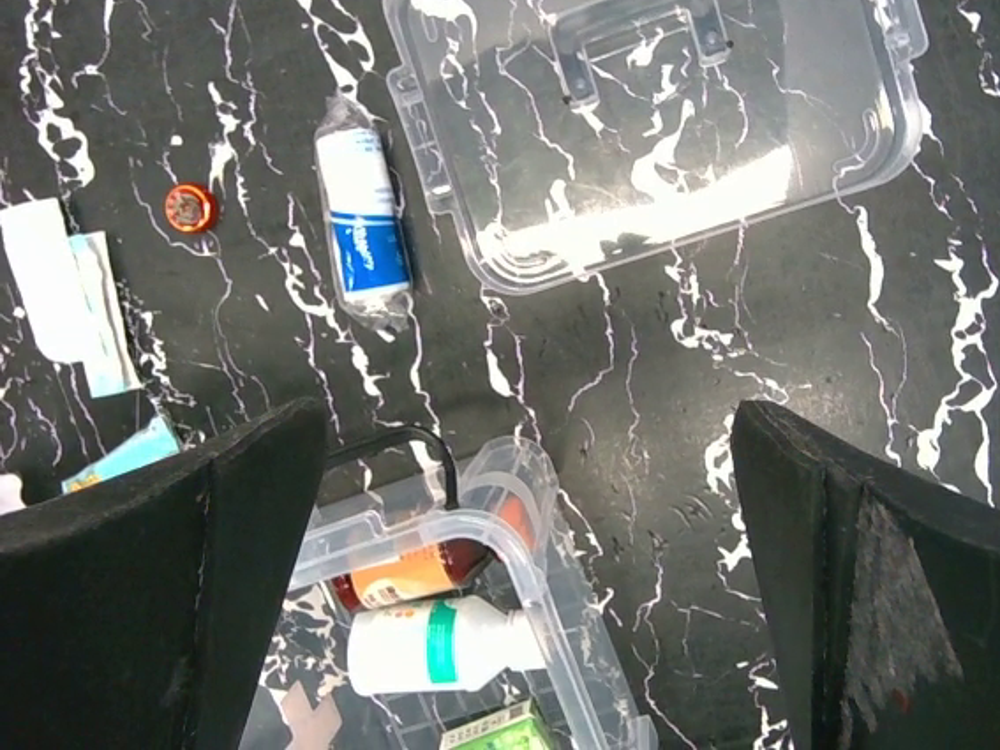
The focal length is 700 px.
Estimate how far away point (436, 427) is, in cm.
37.4
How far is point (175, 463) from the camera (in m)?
0.101
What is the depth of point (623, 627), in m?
0.382
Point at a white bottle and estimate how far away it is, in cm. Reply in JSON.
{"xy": [432, 645], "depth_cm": 34.4}
